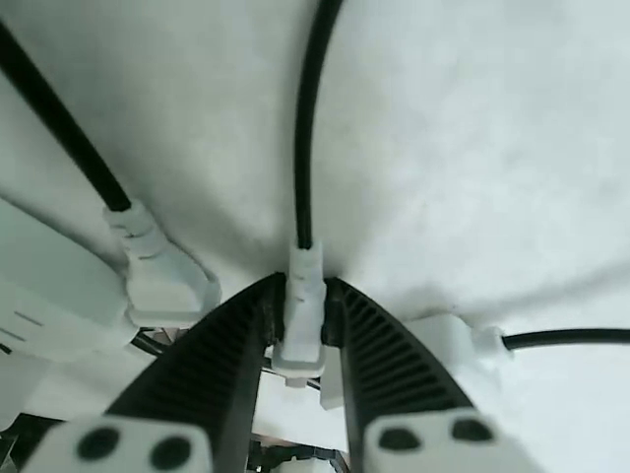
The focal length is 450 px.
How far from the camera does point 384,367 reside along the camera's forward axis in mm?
94

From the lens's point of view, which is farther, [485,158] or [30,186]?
[30,186]

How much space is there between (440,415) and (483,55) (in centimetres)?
6.1

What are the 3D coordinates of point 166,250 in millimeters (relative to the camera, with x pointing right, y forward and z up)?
(-35, 110, -5)

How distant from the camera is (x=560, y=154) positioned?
8.3 cm

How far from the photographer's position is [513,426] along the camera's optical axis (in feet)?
0.609

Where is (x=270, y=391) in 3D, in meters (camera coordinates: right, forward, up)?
(-0.017, 0.188, -0.068)

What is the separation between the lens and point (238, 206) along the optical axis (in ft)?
0.338

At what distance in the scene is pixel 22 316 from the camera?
0.352 feet

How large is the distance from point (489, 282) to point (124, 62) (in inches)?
3.77

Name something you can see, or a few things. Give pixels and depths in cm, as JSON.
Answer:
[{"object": "loose plug", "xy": [300, 334], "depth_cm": 11.4}, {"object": "outlet block", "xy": [44, 287], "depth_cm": 10.4}]

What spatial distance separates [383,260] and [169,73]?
0.065m

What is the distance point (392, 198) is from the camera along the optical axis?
0.096m

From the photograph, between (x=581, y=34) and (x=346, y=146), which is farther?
(x=346, y=146)

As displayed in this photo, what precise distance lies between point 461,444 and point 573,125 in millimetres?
57

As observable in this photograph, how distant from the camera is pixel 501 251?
0.344 ft

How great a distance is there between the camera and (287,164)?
0.092m

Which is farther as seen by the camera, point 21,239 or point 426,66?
point 21,239
